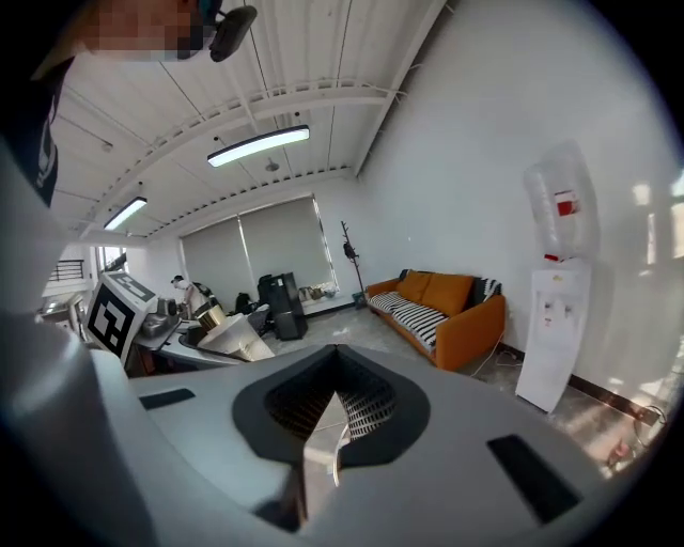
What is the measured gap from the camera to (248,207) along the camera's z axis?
3109mm

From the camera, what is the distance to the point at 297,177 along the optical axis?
9.882 ft

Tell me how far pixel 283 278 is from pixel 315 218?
1605mm

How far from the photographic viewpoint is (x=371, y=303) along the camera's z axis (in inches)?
94.71

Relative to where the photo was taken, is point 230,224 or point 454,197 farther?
point 230,224

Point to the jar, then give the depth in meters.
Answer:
(233,337), 0.147 meters

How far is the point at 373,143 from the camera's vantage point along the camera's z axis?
220.0cm

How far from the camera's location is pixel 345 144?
7.524ft

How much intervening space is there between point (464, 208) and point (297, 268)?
117.60 inches

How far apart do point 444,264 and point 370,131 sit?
205.9 cm

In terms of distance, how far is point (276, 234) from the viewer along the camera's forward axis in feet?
10.733

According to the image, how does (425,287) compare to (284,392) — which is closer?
(284,392)

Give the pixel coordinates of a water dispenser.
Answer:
(556, 322)

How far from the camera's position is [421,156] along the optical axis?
1396 mm

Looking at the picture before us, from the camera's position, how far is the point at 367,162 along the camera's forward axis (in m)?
2.647

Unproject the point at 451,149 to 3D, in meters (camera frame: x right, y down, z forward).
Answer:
(0.965, -1.025, 1.016)

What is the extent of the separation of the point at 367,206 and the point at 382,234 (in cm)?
74.9

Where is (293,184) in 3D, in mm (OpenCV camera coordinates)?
(-928, -1752, 3046)

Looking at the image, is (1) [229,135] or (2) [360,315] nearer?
(1) [229,135]
